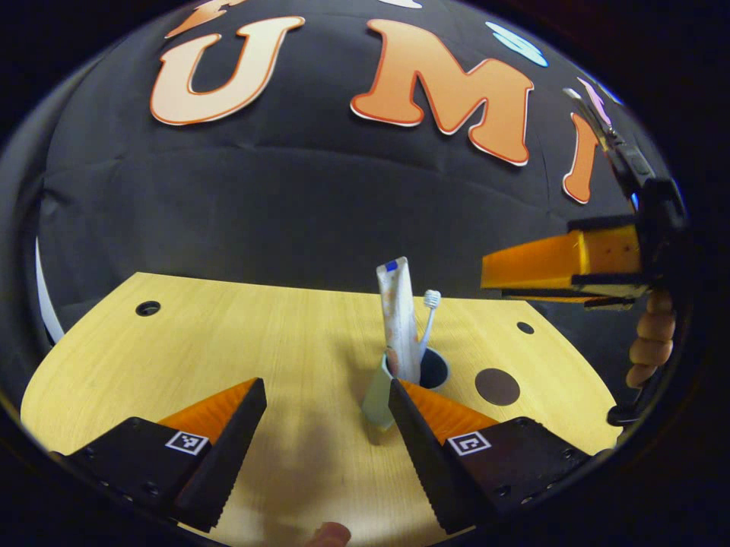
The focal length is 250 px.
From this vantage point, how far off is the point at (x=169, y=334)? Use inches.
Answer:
roughly 11.8 inches
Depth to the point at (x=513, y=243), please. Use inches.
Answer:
roughly 20.2 inches
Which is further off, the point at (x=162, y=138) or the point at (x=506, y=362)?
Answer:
the point at (x=506, y=362)
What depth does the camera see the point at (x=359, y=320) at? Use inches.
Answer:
roughly 18.3 inches
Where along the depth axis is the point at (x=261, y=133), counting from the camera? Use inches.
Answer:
roughly 12.3 inches
